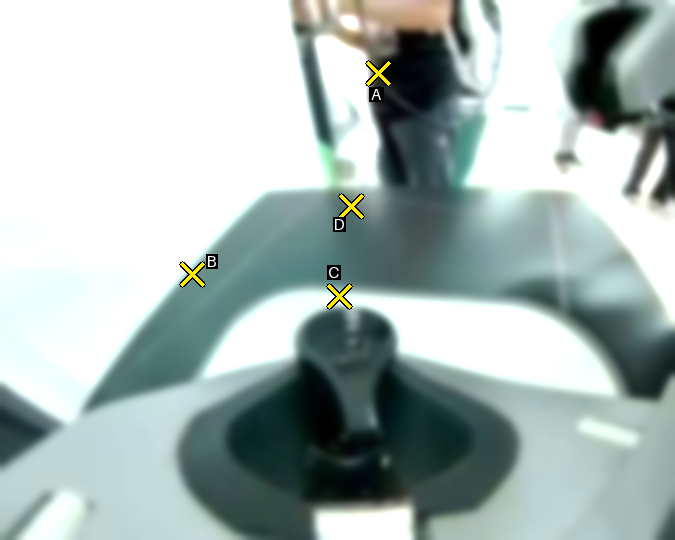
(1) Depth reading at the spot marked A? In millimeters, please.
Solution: 539 millimeters from the camera.
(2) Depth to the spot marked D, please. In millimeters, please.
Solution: About 308 millimeters.
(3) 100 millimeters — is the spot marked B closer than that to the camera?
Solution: nope
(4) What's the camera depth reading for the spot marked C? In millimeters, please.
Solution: Roughly 216 millimeters.
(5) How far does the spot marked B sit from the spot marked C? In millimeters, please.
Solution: ~181 millimeters
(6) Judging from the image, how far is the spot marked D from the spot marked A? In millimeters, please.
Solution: It comes to 526 millimeters.
